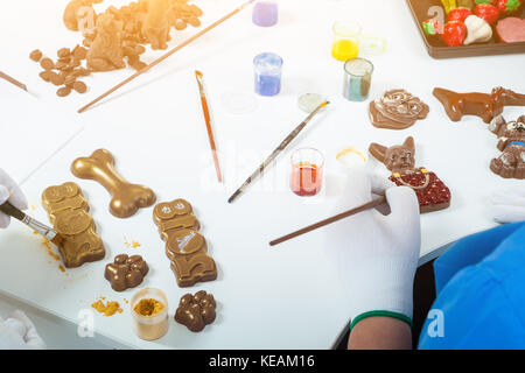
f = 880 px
Query: How far do you reckon the long wooden paintbrush at (330, 220) is from the brown dough shape at (184, 243)? Answer in inches. Tell me briefly.
Result: It's about 6.6 in.
Query: Please work out how wide the long wooden paintbrush at (330, 220) is. Answer in inches. Tell me briefly.
Result: About 0.2 in.
Query: How much is the width of the brown dough shape at (184, 243)? Answer in inches. Tell me briefly.
Result: That'd be about 1.8 in.
Query: Jaw opening for the white latex glove at (376, 248)? Answer in inches. Tell me briefly.
Result: Maybe 4.1 in.
Query: Check the length of the chocolate cat figure at (413, 175). Answer in inches. Tell me briefly.
Result: close to 4.7 in
